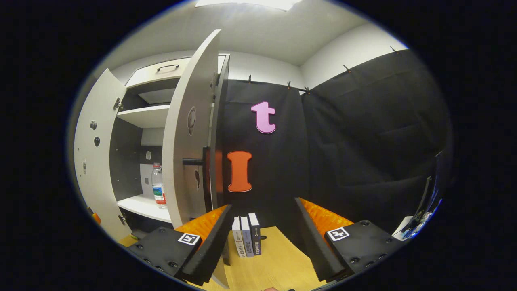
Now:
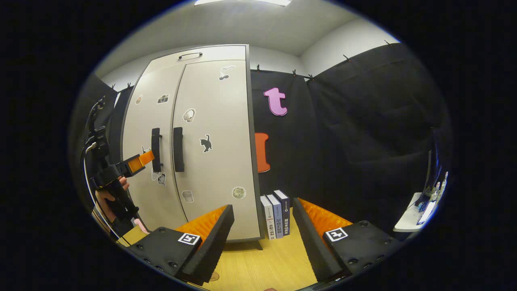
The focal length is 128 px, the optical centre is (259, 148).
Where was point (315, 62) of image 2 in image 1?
[315, 74]
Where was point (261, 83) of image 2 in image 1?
[250, 97]
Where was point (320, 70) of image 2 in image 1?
[317, 82]
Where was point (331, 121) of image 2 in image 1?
[323, 141]
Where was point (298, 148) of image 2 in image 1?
[284, 169]
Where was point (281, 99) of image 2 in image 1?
[270, 115]
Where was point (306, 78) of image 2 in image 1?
[301, 91]
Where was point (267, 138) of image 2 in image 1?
[251, 157]
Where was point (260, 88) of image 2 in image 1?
[248, 102]
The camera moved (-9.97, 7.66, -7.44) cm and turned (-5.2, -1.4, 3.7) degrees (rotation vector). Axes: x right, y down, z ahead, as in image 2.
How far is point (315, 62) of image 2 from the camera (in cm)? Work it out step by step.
Match in image 1: (315, 74)
Lens distortion: too large to triangulate
Depth ≈ 130.5 cm
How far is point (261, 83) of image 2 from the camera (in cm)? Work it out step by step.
Match in image 1: (250, 97)
Lens distortion: too large to triangulate
Depth ≈ 94.7 cm
